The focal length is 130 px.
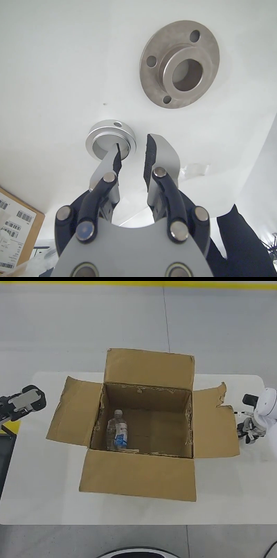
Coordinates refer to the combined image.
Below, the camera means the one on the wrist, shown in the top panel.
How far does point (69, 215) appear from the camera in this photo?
0.210 ft

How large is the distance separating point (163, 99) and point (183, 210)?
74mm

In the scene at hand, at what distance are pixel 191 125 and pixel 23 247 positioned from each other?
0.314 meters

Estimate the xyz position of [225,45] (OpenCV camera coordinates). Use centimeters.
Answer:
(6.0, -6.4, 8.1)

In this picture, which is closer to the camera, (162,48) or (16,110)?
(162,48)

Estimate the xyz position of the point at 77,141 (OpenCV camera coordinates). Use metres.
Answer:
(-0.065, 0.005, 0.131)

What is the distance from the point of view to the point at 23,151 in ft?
0.448

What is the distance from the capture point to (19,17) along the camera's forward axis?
6.5cm

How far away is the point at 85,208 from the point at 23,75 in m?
0.105

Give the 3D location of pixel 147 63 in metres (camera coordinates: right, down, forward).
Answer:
(0.005, -0.049, 0.082)

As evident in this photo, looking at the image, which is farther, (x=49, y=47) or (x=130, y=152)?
(x=130, y=152)

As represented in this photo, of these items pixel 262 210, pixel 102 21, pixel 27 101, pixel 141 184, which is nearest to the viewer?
pixel 102 21

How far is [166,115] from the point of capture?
0.115 meters

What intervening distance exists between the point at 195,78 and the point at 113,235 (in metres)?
0.098

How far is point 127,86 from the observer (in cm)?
9.8

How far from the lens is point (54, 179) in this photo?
17.1cm

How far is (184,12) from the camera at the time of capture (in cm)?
7.0

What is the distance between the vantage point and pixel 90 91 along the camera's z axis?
99 millimetres

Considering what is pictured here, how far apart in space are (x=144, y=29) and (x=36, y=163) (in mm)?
180

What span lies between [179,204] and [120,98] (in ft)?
0.282

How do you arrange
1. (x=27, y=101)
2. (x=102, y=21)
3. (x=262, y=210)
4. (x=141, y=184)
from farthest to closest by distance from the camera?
(x=262, y=210), (x=141, y=184), (x=27, y=101), (x=102, y=21)

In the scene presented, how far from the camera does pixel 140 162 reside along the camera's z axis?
155 mm

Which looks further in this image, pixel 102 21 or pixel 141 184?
pixel 141 184
